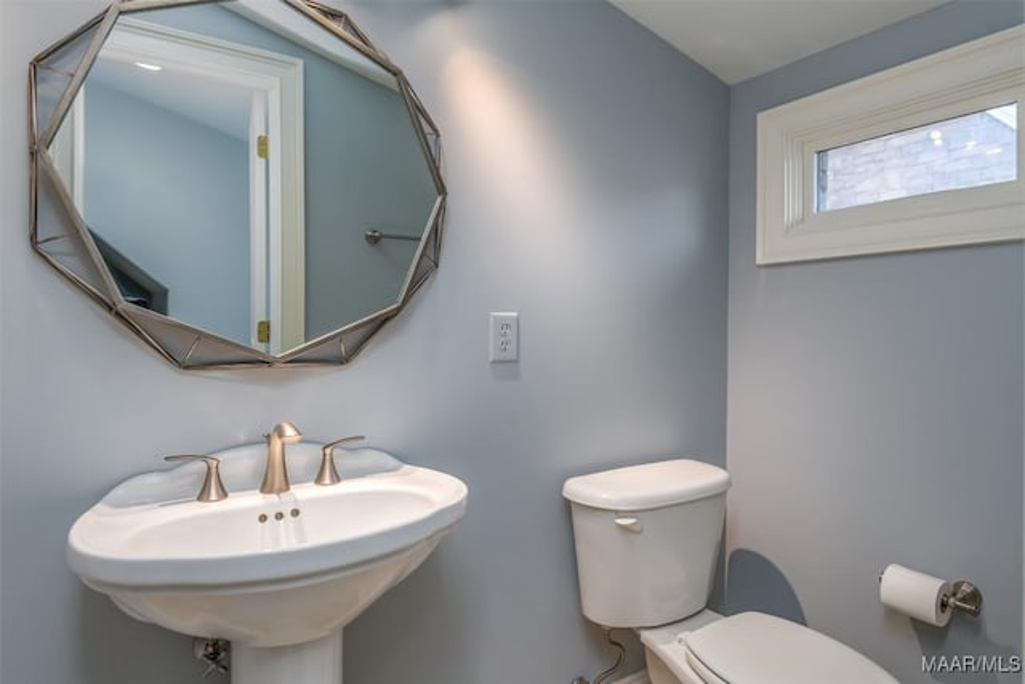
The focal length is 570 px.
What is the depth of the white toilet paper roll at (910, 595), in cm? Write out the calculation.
Edges: (878, 585), (951, 610)
Real span ≈ 18.4 cm
Span in the image = √((951 - 878)² + (610 - 585)²) = 77 px
Depth = focal length · real span / span in the image = 570 · 18.4 / 77 = 136.2 cm
